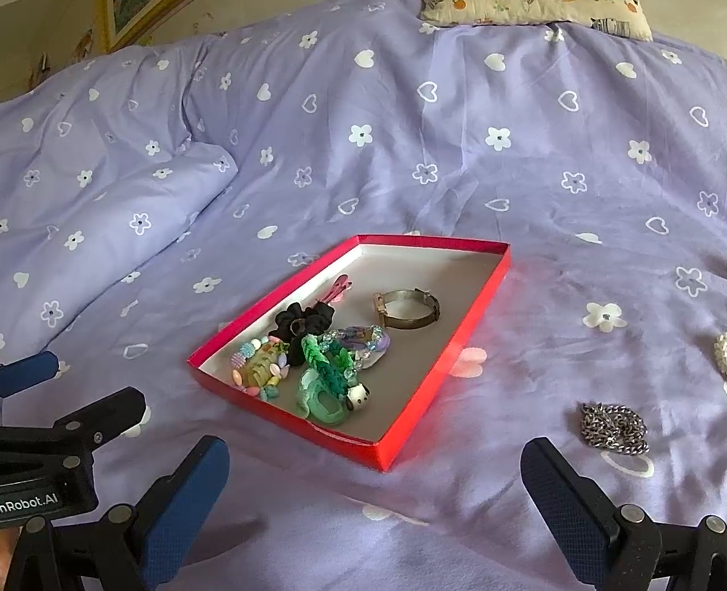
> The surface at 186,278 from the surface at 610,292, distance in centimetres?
56.2
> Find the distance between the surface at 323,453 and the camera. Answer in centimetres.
20.6
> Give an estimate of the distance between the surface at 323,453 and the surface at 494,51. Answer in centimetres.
64.4
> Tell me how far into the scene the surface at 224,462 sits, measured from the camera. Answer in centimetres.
9.4
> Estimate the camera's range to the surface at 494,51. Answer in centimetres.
47.6
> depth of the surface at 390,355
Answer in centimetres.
27.9
